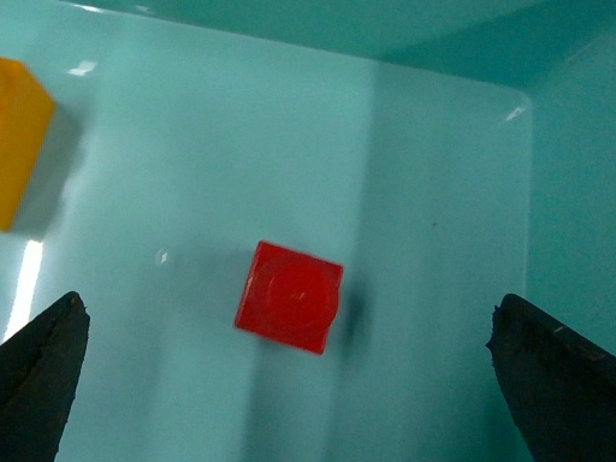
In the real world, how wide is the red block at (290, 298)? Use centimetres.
2.9
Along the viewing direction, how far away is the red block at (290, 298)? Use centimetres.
14.1
